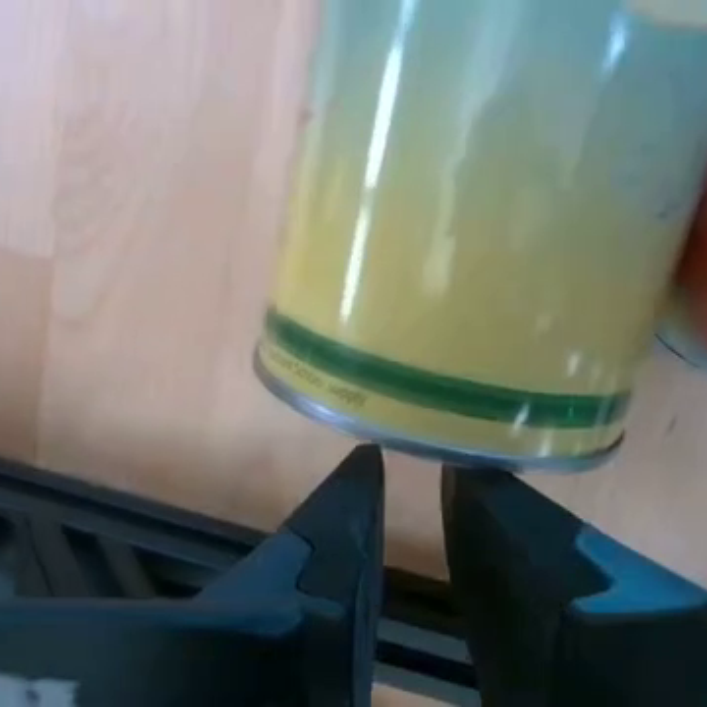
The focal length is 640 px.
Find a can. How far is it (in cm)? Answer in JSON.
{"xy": [511, 116], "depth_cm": 7.6}
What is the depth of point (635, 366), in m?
0.093
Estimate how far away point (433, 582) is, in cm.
16.6
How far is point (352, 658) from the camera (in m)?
0.063
